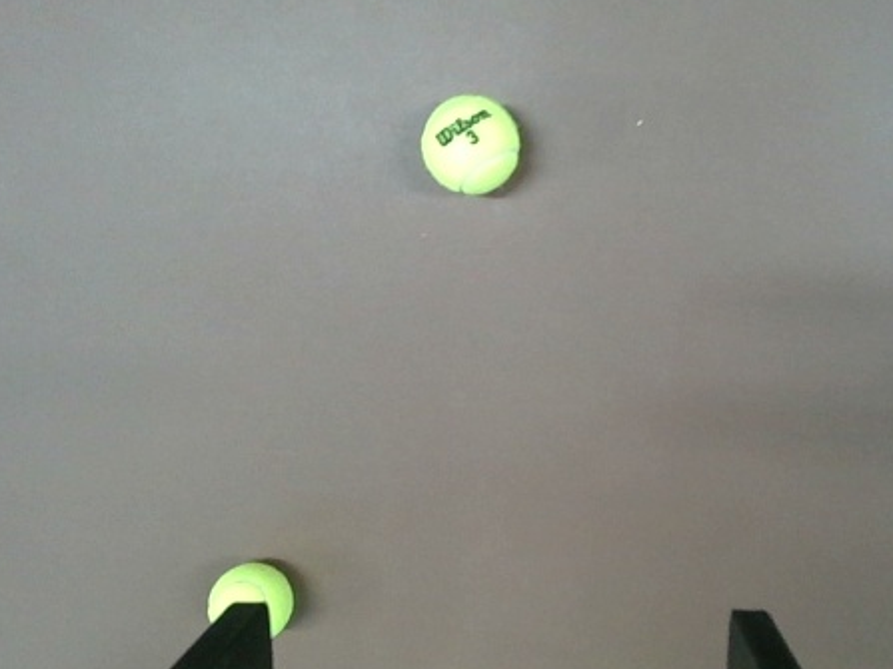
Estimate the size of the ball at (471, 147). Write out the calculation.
Physical size ≈ 6.7 cm
Endpoints: (471, 96), (471, 194)
Size in pixels = 194 − 96 = 98 px
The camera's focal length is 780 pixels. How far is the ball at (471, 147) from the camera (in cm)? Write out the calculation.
Distance = focal length × physical size / size in pixels = 780 × 6.7 / 98 = 53.3 cm
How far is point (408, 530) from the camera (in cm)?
66.2
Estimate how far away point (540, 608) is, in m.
0.671
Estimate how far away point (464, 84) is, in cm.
57.7
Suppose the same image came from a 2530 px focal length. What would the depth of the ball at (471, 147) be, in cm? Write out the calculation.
Distance = focal length × physical size / size in pixels = 2530 × 6.7 / 98 = 173.0 cm
